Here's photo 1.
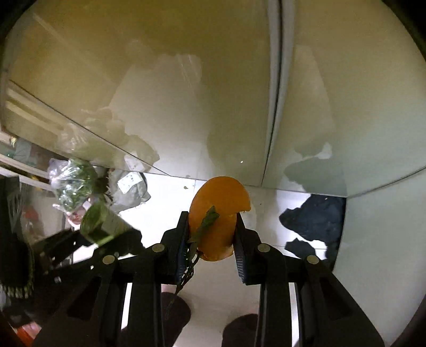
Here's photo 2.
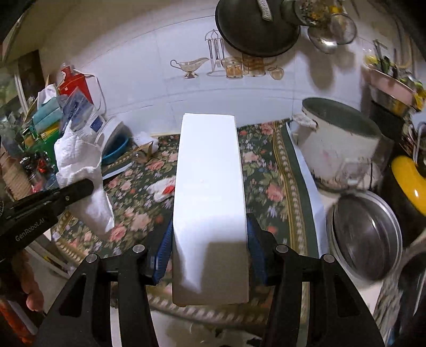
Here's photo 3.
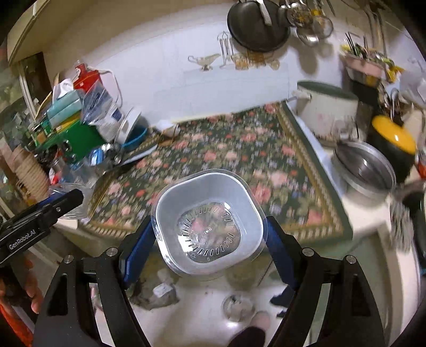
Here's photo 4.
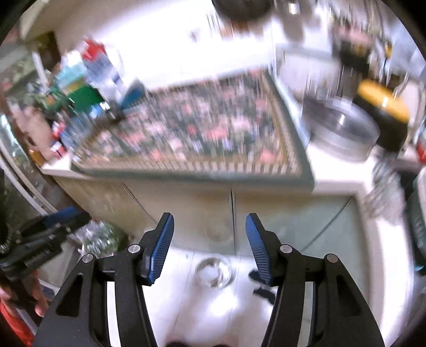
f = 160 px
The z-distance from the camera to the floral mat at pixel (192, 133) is 17 in.
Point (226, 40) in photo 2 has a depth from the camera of 14 in.
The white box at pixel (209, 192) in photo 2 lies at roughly 5 in from the camera.
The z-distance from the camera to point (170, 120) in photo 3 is 28 in.
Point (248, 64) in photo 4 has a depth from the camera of 23 in.
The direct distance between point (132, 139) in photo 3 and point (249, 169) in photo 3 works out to 20 in.
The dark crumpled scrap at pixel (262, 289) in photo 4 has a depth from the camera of 27 in.
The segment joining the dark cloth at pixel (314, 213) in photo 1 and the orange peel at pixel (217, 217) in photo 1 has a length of 21 in.
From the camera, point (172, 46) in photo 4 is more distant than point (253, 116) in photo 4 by 5 in.
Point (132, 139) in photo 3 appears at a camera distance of 25 in.
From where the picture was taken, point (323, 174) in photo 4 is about 10 in away.
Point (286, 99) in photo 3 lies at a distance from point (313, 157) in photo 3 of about 12 in.
